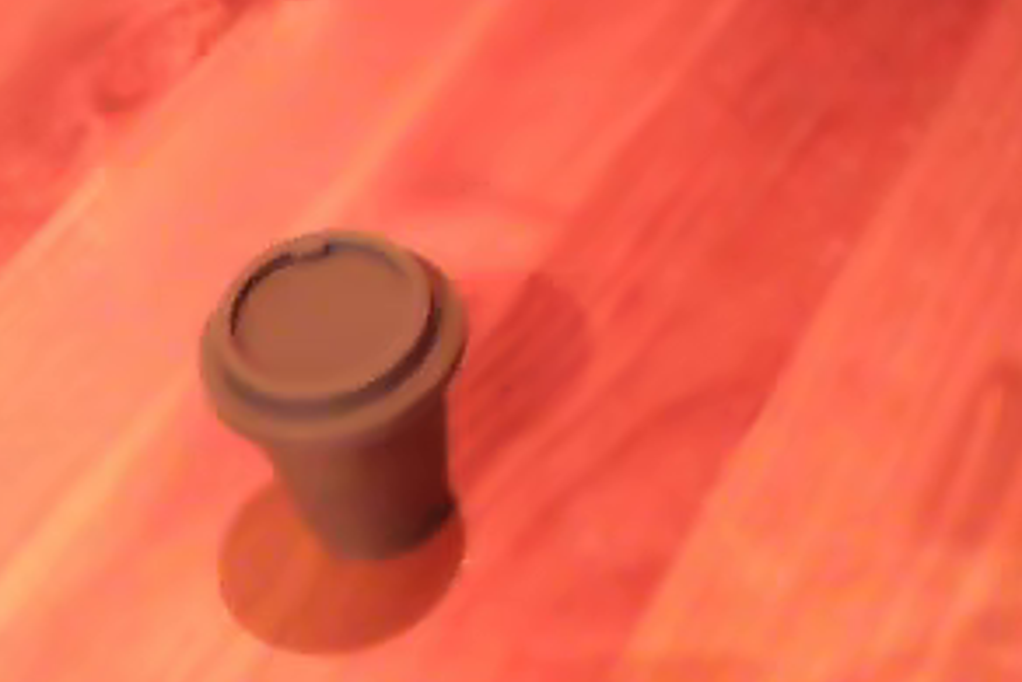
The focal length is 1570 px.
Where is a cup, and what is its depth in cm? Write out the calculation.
Location: (341, 334)
Edges: (334, 232), (334, 550)
Span in pixels = 550 - 232 = 318 px
Actual span ~ 4.6 cm
Depth = focal length * actual span / span in pixels = 1570 * 4.6 / 318 = 22.7 cm
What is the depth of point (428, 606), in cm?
22.6
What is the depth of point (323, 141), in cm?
29.7
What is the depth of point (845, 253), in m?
0.255
